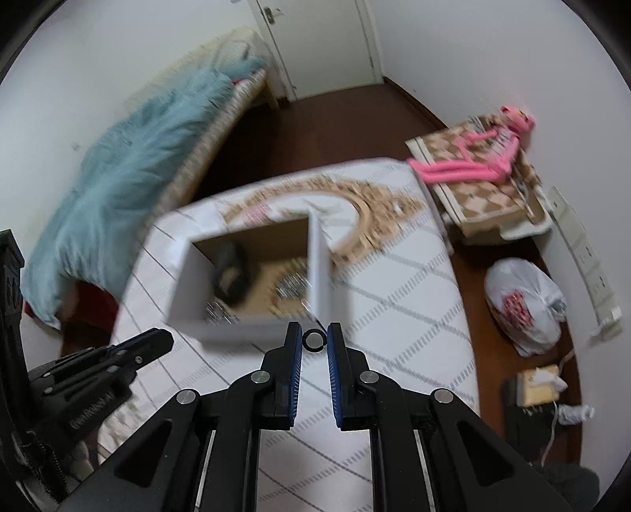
camera-nearest of pixel column 202, row 82 and pixel column 179, row 349 = Pixel column 179, row 349.
measured depth of pixel column 210, row 126 = 80.5 cm.
pixel column 314, row 152-pixel column 227, row 113 closer to camera = Pixel column 227, row 113.
pixel column 371, row 225 depth estimate = 31.1 cm.
lens-to-pixel column 168, row 96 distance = 124.3 cm.
pixel column 227, row 113 to pixel column 179, row 349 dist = 110.5 cm.
